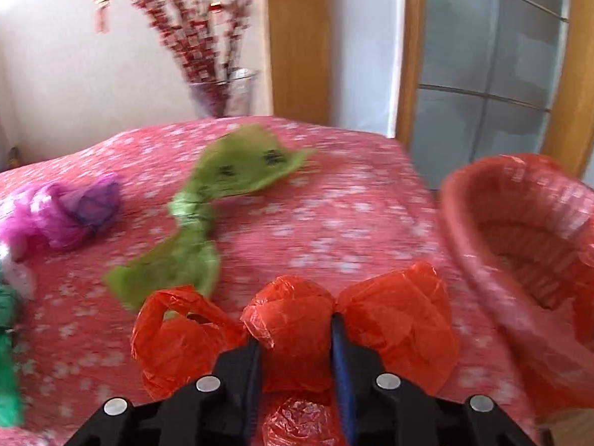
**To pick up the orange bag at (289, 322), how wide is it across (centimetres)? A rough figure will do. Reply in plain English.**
roughly 3 centimetres

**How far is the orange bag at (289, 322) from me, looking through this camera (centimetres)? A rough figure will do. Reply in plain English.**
I'd say 11 centimetres.

